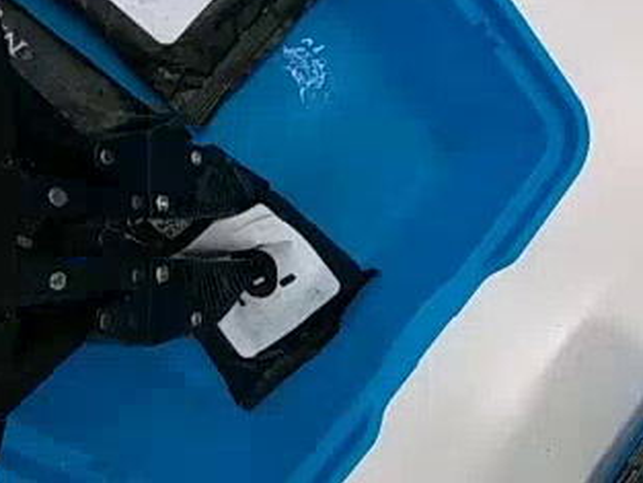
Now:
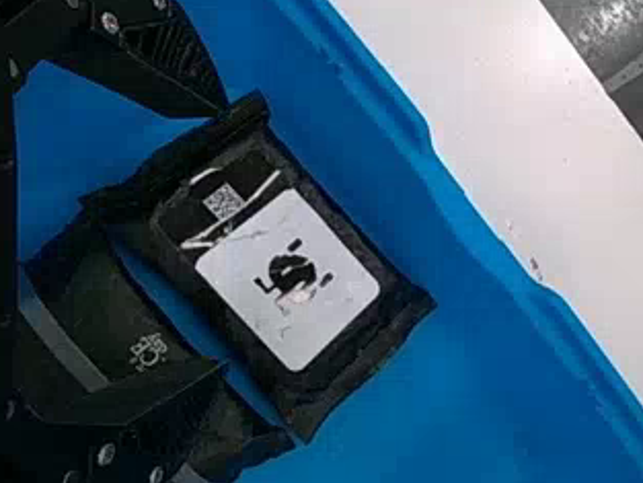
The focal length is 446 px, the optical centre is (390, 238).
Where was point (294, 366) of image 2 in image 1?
[165, 40]
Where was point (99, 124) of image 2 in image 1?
out of view
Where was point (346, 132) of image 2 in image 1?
out of view
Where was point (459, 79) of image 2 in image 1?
out of view
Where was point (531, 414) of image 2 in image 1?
[441, 99]
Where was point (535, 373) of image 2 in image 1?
[434, 34]
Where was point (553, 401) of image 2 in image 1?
[457, 67]
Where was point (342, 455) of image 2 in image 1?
[247, 152]
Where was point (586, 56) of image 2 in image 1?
out of view
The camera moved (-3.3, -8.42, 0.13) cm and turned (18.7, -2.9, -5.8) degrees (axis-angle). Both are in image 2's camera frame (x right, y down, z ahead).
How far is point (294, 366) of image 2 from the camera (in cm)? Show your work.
Match in image 1: (165, 40)
Lens distortion: small
Without the rotation = (165, 40) rotated by (-18.7, 2.9, 5.8) degrees = (223, 182)
Disparity in y = 182 - 366 = -184 px
Pixels from centre = 182 - 238 = -56 px
Depth = (focal length * move down - pixels from centre * move ahead) / disparity = (446 * (-8.42) - (-56) * 0.13) / (-184) = (-3755.32 - (-7.28)) / (-184) = -3748.04 / (-184) = 20.4 cm
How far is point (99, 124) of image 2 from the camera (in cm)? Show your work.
Match in image 1: out of view, so can't triangulate
Depth ≈ 20.7 cm
